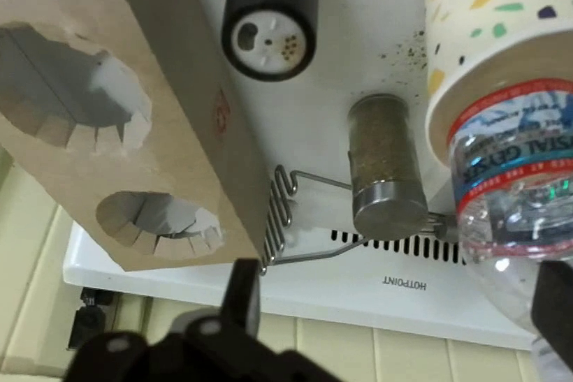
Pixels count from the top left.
To grasp the steel-lidded spice jar, what opening width is needed in centimeters? Answer in JSON.
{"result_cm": 4.0}

Looking at this photo, is the black-sided shaker or the bottle farther from where the picture was taken? Answer in JSON.
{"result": "black-sided shaker"}

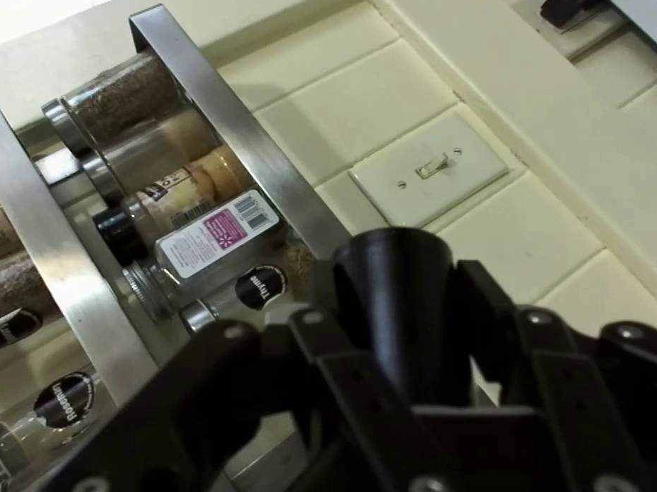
To grasp the light switch, what opening width is needed in centimeters? Answer in JSON.
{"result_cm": 7.1}

Looking at this photo, is the light switch or the steel spice shelf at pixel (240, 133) farther from where the picture was taken? Answer in JSON.
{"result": "light switch"}

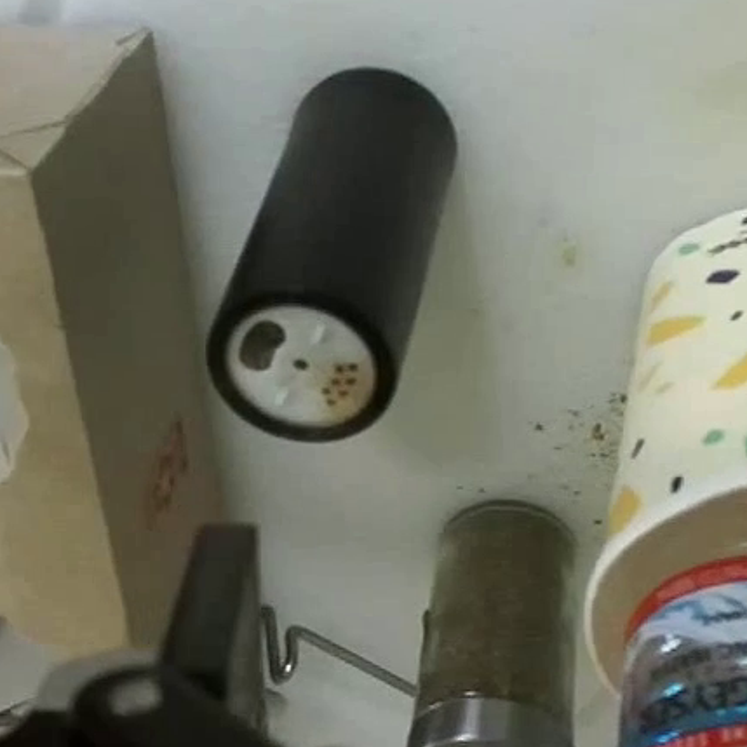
To grasp the black shaker, what opening width is needed in centimeters? Answer in JSON.
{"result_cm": 3.6}

Looking at this photo, is the jar or the box farther from where the picture was taken? Answer in JSON.
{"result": "jar"}

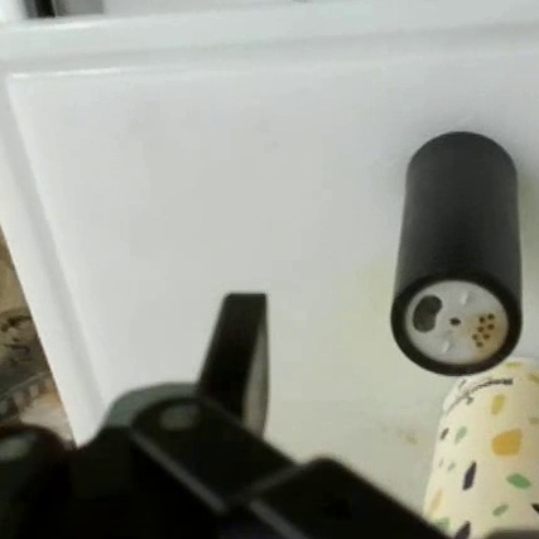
To grasp the black cylindrical shaker, what opening width is needed in centimeters? Answer in JSON.
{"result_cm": 3.6}

